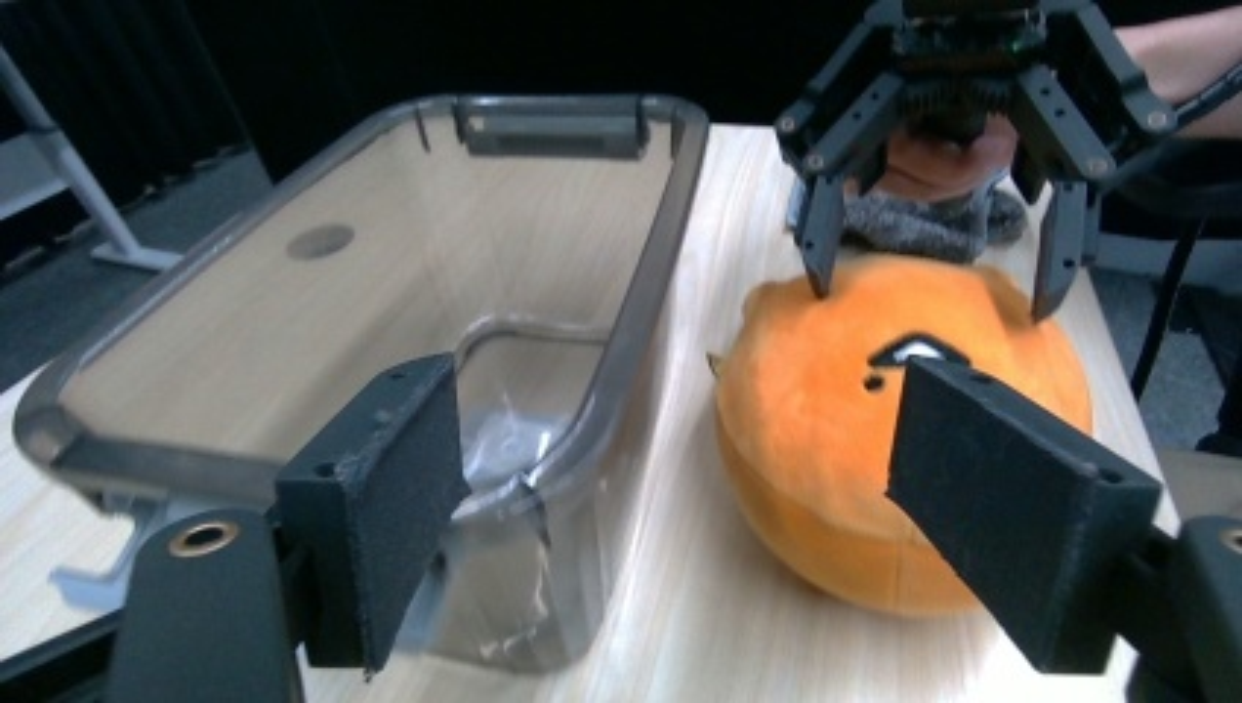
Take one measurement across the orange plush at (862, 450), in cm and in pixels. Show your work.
Physical size ≈ 12.6 cm
Endpoints: (789, 564), (981, 266)
Size in the image = sqrt((981 - 789)^2 + (564 - 266)^2) = 354 px
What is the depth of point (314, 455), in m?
0.069
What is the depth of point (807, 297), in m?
0.234
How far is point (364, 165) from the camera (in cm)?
29.5
